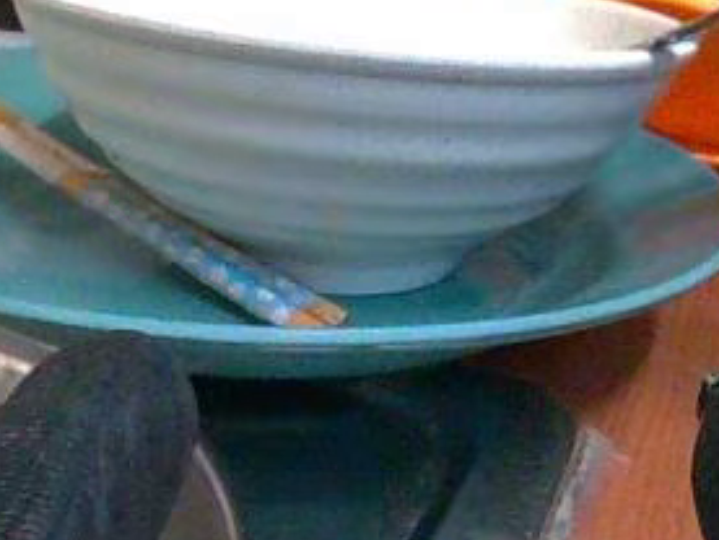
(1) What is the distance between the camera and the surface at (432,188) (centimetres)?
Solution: about 20.4 centimetres
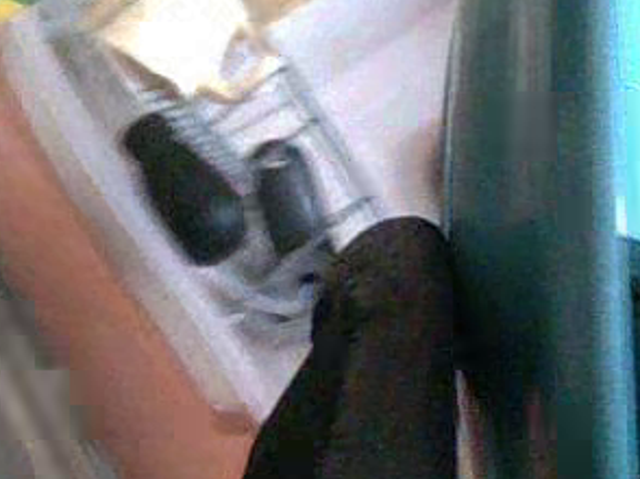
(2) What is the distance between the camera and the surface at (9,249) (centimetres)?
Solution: about 33.0 centimetres
